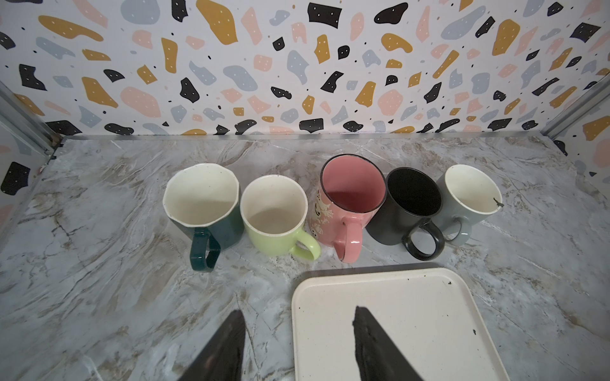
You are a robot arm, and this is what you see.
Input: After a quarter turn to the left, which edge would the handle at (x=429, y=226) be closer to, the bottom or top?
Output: top
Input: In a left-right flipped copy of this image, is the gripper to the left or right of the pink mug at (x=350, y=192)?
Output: right
